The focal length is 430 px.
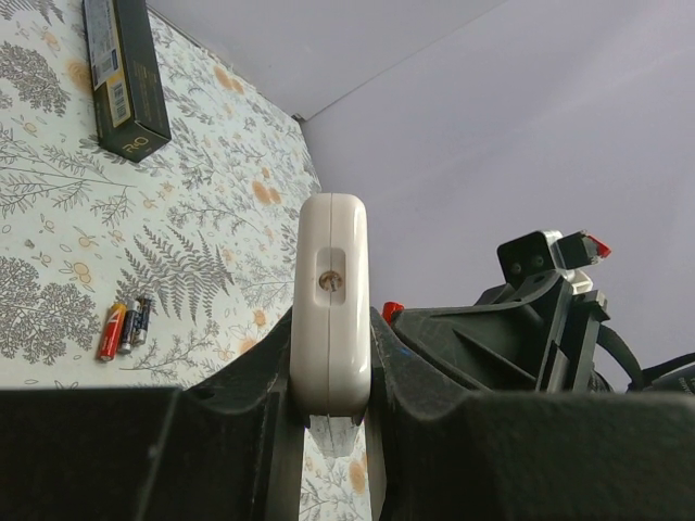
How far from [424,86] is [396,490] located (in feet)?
2.924

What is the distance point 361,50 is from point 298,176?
27.3cm

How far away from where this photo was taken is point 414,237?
82.2 centimetres

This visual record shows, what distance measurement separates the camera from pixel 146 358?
33.1 centimetres

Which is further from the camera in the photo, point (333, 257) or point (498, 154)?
point (498, 154)

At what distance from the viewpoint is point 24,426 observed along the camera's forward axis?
0.032 metres

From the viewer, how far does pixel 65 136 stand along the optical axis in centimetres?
34.8

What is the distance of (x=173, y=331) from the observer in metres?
0.366

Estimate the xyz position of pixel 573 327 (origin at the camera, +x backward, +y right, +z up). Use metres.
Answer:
(-0.239, 0.133, -0.036)

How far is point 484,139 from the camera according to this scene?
78.7 cm

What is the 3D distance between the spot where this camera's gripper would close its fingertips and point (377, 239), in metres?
0.710

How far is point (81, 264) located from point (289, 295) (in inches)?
11.29

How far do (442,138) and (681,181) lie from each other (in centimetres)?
38.9

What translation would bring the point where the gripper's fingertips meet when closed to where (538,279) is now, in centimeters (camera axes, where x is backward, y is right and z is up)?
(-10.7, 12.2, 0.9)

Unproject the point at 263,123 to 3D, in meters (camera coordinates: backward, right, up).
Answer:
(-0.732, -0.130, 0.243)

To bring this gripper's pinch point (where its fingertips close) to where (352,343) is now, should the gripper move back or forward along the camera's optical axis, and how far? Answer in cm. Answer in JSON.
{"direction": "back", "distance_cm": 6.0}

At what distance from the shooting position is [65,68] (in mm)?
377

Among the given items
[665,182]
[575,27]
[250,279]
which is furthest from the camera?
[575,27]

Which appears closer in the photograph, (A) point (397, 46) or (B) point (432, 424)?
(B) point (432, 424)

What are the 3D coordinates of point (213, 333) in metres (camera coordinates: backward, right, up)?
(-0.411, -0.121, -0.067)

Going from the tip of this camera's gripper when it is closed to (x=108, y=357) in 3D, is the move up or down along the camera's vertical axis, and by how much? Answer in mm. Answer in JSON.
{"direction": "down", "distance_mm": 47}

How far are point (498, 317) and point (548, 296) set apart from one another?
3.8 cm

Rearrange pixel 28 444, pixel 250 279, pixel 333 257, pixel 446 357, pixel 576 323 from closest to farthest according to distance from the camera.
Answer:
pixel 28 444
pixel 333 257
pixel 446 357
pixel 576 323
pixel 250 279

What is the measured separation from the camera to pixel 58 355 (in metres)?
0.273

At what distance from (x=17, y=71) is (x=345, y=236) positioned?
1.234ft

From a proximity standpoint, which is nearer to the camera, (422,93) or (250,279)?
(250,279)

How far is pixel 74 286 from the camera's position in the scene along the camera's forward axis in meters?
0.302
